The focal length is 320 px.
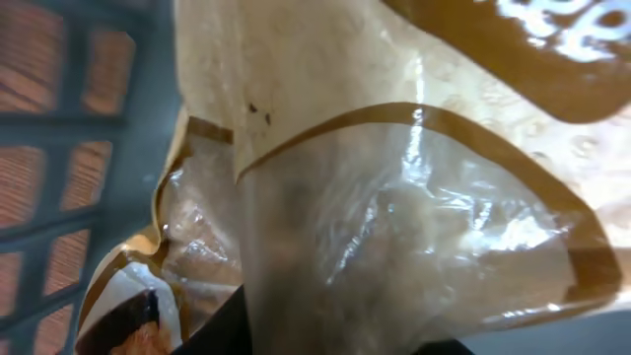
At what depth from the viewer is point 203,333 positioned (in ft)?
0.20

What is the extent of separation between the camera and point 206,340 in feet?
0.19

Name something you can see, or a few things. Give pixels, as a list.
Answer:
- packet (395, 217)

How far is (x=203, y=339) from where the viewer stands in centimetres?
5.9
